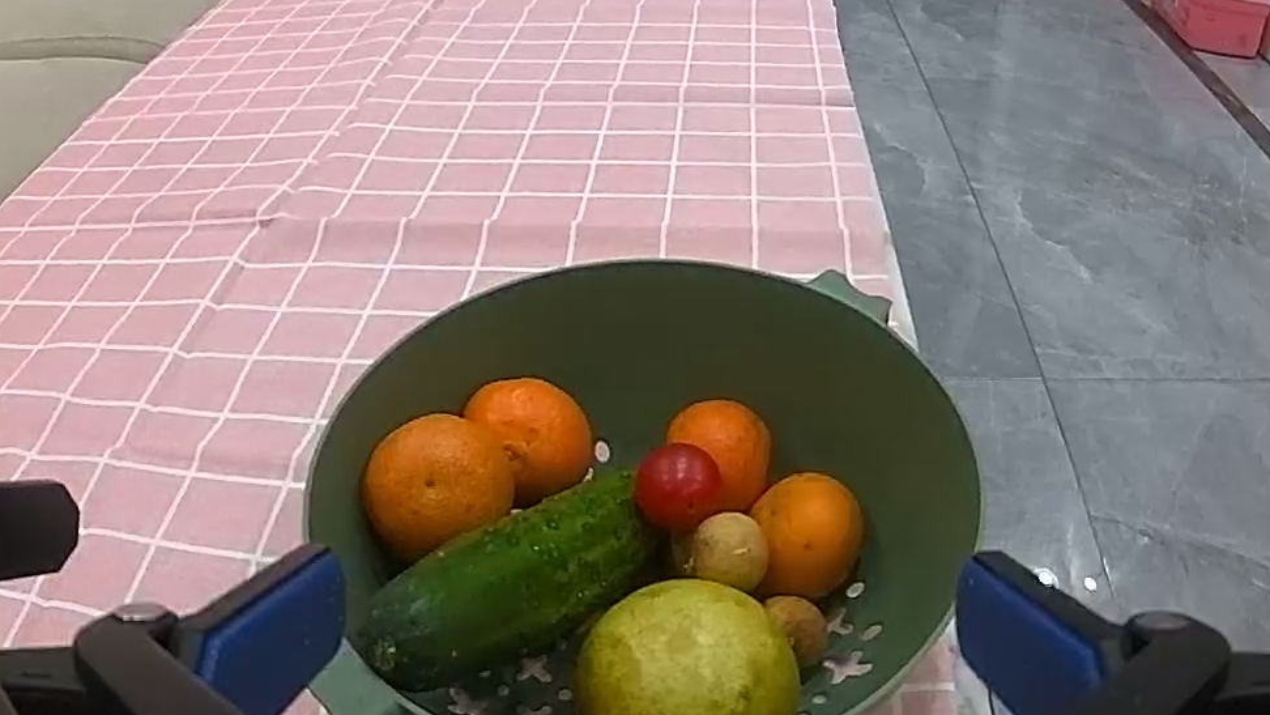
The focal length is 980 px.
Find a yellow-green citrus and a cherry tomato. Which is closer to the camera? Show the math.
Yellow-green citrus: pixel (689, 675), depth ≈ 24.0 cm
Cherry tomato: pixel (678, 485), depth ≈ 30.6 cm
Comparison: 24.0 < 30.6
Closer: yellow-green citrus
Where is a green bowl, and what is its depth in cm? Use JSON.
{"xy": [643, 309], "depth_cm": 35.0}
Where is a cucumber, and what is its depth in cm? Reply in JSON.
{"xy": [512, 583], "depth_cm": 26.2}
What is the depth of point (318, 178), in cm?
56.6
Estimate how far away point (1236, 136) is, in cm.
148.1
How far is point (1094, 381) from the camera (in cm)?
101.2
